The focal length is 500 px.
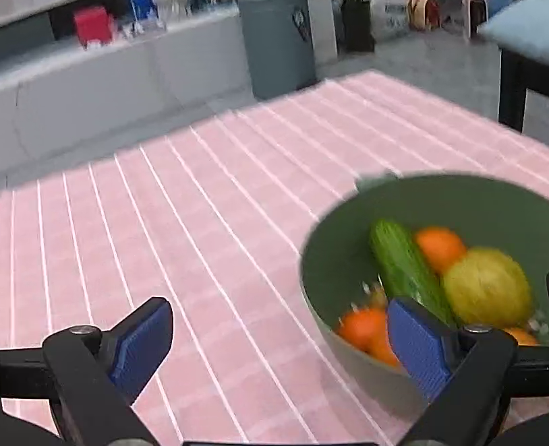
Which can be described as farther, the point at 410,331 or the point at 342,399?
the point at 342,399

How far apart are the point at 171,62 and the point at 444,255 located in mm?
1586

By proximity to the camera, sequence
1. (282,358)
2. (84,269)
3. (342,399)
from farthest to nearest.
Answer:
(84,269)
(282,358)
(342,399)

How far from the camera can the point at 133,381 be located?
11.8cm

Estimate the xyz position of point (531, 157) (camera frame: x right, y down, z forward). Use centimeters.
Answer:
(29.2, -7.1, 51.6)

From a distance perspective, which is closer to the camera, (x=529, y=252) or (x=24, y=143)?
(x=529, y=252)

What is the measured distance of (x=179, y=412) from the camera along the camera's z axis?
1.076 ft

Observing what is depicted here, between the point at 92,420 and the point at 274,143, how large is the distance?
0.572 m

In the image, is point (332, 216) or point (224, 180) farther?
point (224, 180)

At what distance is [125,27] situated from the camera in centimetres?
179.1

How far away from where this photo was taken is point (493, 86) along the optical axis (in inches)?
66.48

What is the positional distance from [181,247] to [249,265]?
78 mm

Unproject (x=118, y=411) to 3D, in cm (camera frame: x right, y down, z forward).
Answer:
(-2.5, 3.1, 7.5)

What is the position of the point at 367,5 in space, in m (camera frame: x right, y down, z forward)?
(0.404, -0.940, 2.015)

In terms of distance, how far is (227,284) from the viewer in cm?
42.8

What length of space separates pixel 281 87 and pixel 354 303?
1.488m

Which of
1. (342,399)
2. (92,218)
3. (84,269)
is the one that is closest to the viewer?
(342,399)

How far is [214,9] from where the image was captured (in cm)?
181.0

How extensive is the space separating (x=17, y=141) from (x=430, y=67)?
1.607 metres

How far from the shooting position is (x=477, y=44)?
2.052m

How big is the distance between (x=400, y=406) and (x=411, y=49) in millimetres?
2075

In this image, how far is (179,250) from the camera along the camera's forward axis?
1.562 feet

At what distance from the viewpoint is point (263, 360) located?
357 millimetres
